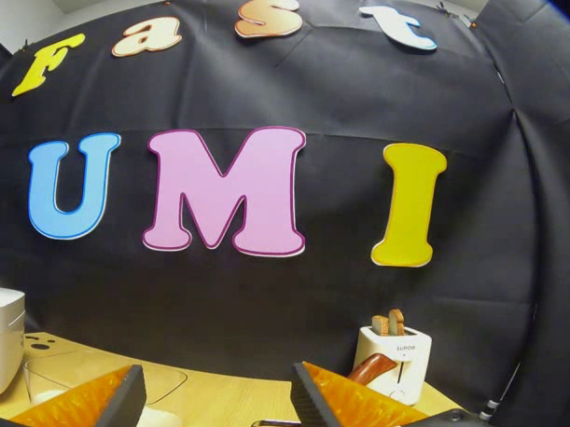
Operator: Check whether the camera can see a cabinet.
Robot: No
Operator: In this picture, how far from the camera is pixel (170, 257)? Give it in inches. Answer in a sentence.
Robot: It's 24.7 inches away.
